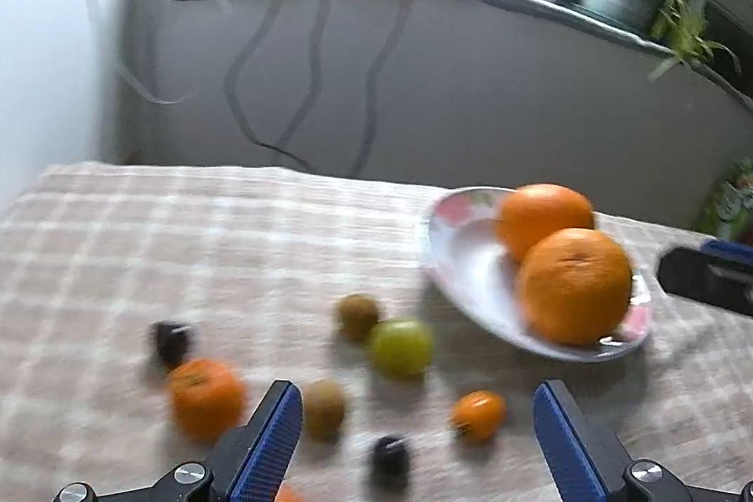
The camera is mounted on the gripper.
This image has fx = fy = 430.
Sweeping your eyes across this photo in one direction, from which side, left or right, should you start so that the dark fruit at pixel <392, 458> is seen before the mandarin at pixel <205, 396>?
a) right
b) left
a)

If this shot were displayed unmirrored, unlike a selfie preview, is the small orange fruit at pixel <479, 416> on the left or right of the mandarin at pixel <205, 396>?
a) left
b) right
b)

